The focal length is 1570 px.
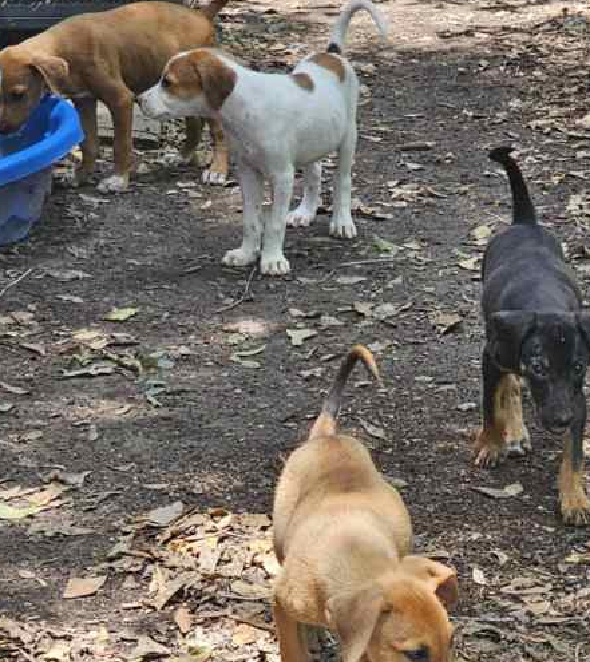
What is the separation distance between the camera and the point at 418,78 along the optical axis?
11428mm

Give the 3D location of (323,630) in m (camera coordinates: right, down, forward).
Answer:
(0.09, 0.96, 5.04)

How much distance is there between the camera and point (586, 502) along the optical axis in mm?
5817

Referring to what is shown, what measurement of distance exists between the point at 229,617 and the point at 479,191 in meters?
4.69

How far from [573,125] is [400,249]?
2.34 meters

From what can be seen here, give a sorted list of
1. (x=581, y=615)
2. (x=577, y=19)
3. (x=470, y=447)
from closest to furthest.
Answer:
(x=581, y=615), (x=470, y=447), (x=577, y=19)

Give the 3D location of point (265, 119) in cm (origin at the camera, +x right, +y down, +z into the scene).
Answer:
(-15, -105, 785)

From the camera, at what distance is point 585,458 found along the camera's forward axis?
6316 mm

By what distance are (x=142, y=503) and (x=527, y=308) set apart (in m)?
1.63

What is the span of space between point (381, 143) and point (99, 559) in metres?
5.23

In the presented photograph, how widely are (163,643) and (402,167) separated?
17.3 ft

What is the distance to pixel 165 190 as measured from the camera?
9455mm

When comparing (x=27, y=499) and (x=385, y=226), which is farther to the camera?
(x=385, y=226)

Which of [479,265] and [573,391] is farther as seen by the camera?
[479,265]

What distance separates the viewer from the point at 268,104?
7.87 metres

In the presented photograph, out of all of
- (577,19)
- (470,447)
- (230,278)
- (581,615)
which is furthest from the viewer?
(577,19)

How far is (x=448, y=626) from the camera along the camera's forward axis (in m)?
4.01

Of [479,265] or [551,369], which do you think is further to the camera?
[479,265]

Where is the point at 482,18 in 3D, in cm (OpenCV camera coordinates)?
(152, -254, 1281)

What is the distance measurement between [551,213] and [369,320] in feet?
5.81

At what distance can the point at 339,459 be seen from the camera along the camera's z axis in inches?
194

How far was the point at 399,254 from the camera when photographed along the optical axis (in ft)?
27.9

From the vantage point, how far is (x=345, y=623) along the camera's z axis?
4.09 m
